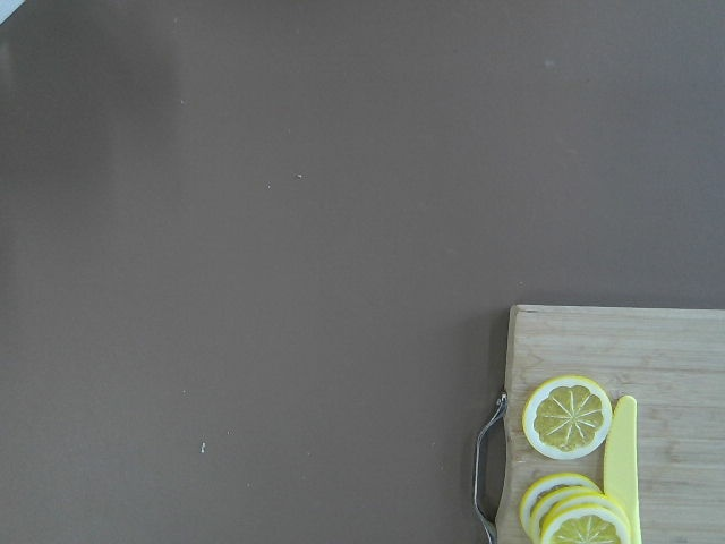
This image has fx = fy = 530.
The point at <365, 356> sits 36.8 cm from the camera.
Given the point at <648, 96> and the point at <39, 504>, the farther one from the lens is the point at <39, 504>.
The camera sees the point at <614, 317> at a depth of 34.3 cm.
